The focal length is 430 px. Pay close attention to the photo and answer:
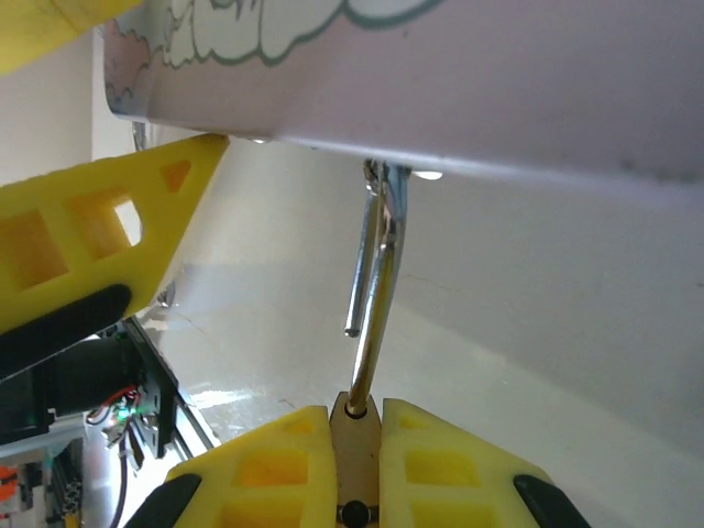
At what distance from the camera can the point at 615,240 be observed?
87 mm

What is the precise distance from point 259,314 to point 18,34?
0.147m

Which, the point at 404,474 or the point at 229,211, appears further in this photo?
the point at 229,211

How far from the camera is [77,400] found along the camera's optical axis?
353 millimetres

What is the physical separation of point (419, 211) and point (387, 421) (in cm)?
6.7

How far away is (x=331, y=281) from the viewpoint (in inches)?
6.41

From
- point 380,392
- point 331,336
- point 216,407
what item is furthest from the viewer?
point 216,407

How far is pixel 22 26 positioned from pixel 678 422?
144 millimetres

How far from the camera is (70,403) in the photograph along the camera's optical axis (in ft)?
1.150

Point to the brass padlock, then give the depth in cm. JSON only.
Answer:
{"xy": [355, 468], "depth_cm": 7.3}

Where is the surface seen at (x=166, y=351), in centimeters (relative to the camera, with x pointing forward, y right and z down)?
(33.4, -14.1, 6.9)

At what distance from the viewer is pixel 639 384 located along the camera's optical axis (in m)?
0.085

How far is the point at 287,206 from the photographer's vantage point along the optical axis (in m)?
0.185

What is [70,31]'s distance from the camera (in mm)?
88

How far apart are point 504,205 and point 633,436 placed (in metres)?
0.056

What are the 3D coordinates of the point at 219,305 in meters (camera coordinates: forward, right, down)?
(0.248, -0.074, 0.025)

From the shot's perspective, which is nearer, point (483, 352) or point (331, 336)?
point (483, 352)

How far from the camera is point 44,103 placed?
22.07 inches
